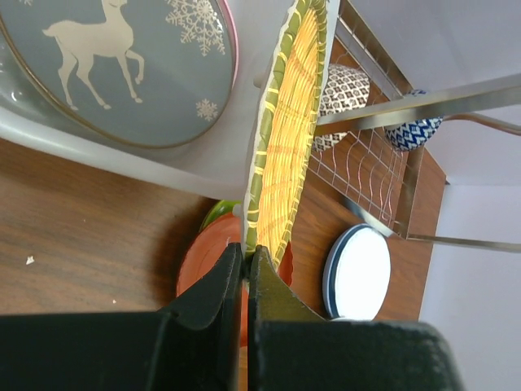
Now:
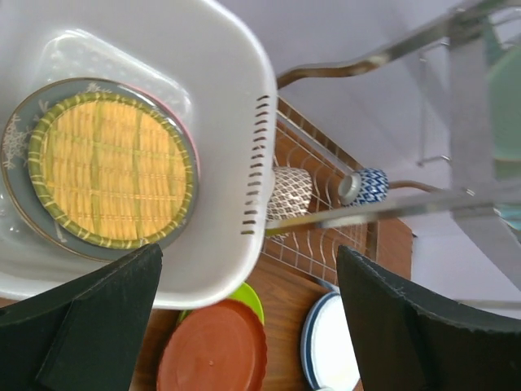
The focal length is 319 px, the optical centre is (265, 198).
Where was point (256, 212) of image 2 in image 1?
hidden
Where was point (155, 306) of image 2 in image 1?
[185, 188]
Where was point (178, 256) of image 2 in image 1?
[208, 151]
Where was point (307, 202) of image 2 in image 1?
[362, 106]
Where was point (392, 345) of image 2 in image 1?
on the gripper
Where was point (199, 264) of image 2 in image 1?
[233, 159]
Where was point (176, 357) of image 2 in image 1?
[197, 263]
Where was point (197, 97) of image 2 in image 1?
out of view
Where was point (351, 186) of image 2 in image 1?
hidden
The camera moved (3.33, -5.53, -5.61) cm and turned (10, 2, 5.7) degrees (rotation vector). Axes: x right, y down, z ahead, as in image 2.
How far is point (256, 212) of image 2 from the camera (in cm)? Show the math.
Match in image 1: hidden, so can't triangulate
Estimated depth ≈ 36.7 cm
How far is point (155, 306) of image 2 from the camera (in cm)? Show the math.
Match in image 1: (185, 188)
Lens distortion: small
Without the rotation = (185, 188) rotated by (-10, -2, -5.7) degrees = (174, 253)
Parallax in y = 253 - 306 = -53 px
Pixels from centre = 253 - 198 = 55 px
Depth = (focal length * move down - pixels from centre * move ahead) / parallax = (319 * (-5.53) - 55 * (-5.61)) / (-53) = (-1764.07 - (-308.55)) / (-53) = -1455.52 / (-53) = 27.5 cm
